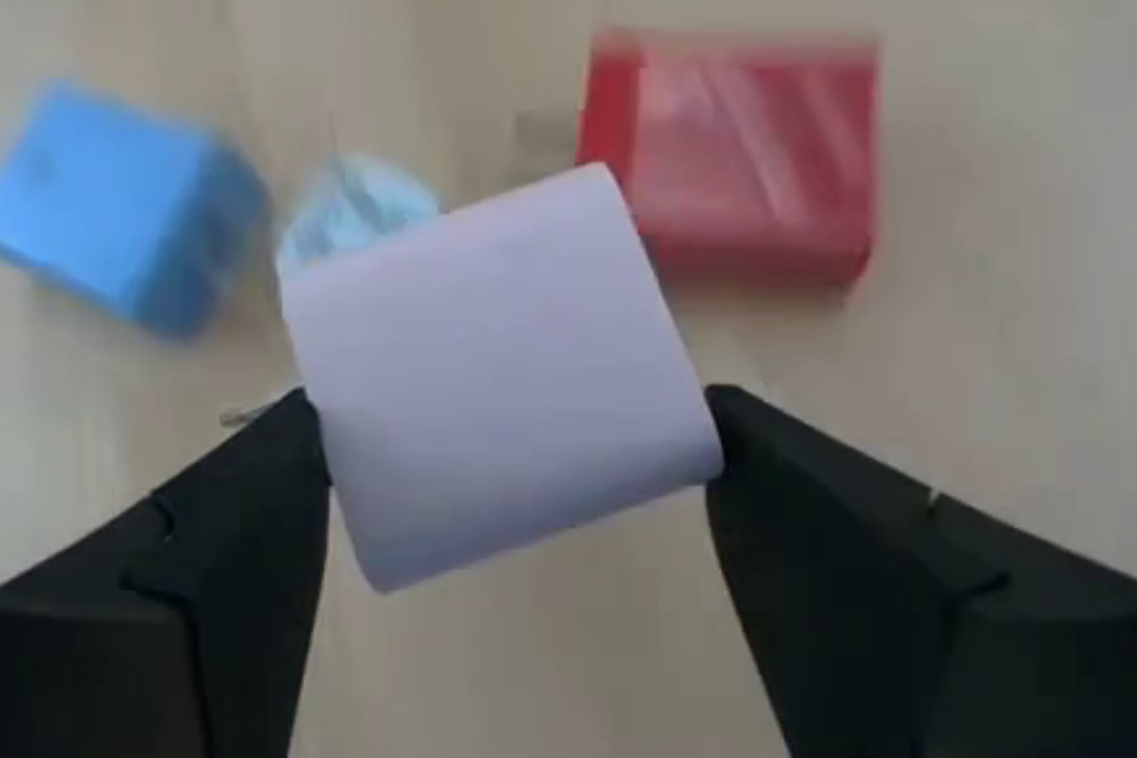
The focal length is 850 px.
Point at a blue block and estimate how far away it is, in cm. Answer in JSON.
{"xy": [113, 205], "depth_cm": 18.9}
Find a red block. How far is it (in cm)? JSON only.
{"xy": [733, 152], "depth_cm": 16.0}
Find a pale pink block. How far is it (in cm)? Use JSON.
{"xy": [500, 377], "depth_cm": 9.7}
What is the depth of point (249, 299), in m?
0.205
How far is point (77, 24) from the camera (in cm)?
25.0
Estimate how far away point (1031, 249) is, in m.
0.165
